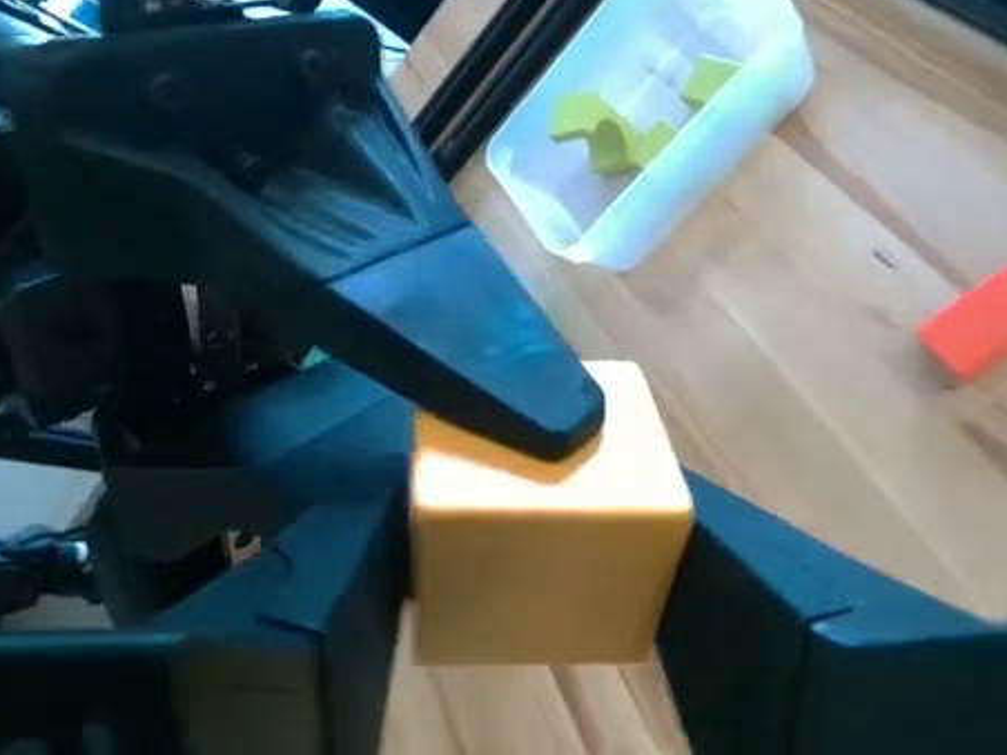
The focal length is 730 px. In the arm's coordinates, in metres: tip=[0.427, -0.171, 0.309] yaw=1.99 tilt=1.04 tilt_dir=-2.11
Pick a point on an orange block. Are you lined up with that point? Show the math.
Orange block: pixel (549, 537)
Going straight down, the gripper lands at: (982, 611)
Gap right in the picture: about 0.018 m, after correcting for the viewing angle (in raw pixels, the point is left of the landing spot)
Gap up in the picture: about -0.014 m, after correcting for the viewing angle (in raw pixels, the point is above the landing spot)
Picture right, in the arm's axes = (cos(yaw), sin(yaw)) = (cos(1.99), sin(1.99)) = (-0.407, 0.913)
Picture up, in the arm's axes = (-sin(yaw), cos(yaw)) = (-0.913, -0.407)
Move = gap right * picture right + gap up * picture up = 0.018 * (-0.407, 0.913) + (-0.014) * (-0.913, -0.407) = (0.005, 0.022) m
Target = tip + move = (0.427, -0.171) + (0.005, 0.022) = (0.432, -0.149) m
Distance to move = sqrt(0.005^2 + 0.022^2) = 0.023 m
Lined up (within 0.02 m)? 0.023 >= 0.02, so no
